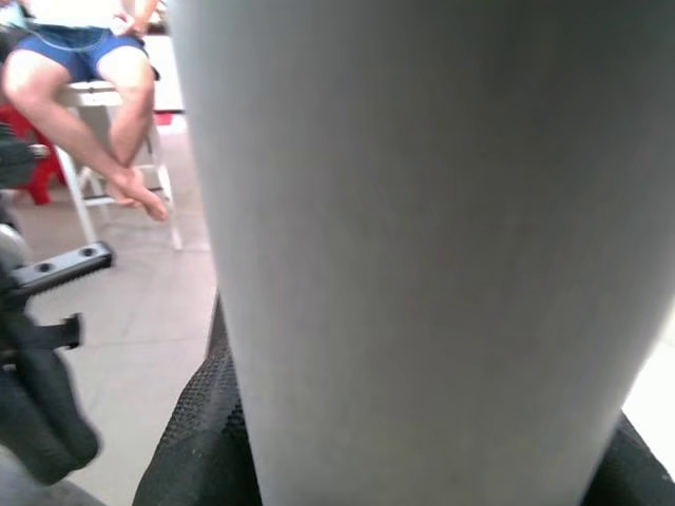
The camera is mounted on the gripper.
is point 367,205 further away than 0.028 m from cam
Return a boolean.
true
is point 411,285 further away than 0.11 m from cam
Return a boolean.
false
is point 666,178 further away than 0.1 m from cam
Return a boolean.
false
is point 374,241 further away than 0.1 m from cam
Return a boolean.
false
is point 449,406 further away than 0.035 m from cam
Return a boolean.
true
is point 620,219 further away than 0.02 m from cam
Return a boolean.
true
